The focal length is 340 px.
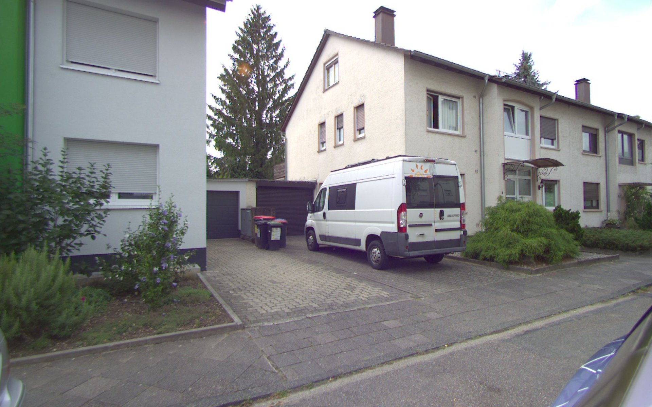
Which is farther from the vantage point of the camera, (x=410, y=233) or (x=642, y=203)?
(x=642, y=203)

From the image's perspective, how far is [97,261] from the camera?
21.7 feet

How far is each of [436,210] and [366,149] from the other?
227 inches

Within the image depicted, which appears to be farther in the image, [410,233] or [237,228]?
[237,228]

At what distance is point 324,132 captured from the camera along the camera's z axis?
52.4 feet

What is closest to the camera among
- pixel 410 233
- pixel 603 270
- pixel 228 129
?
pixel 410 233

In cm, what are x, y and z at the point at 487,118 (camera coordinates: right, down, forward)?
(624, -295, 1268)

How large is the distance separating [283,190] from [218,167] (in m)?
16.4

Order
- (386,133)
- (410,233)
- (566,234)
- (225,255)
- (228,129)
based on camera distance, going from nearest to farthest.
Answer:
(410,233) → (566,234) → (225,255) → (386,133) → (228,129)

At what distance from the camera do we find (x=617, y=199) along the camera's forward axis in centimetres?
1755

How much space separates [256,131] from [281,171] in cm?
1003

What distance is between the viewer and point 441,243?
761cm

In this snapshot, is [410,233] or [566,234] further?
[566,234]

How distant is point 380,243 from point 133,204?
5488mm

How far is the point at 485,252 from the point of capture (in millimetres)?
8317

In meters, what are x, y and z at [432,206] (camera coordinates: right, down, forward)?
(2.45, 0.14, 7.41)

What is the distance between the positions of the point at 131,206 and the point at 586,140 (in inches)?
817

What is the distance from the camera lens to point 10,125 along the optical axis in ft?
18.6

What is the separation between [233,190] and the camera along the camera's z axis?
14.5 meters

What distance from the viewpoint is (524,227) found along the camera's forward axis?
321 inches

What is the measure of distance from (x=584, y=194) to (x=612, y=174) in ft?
9.51

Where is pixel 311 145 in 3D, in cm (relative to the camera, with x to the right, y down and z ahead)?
(-51, -263, 1690)

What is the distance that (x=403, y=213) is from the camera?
280 inches
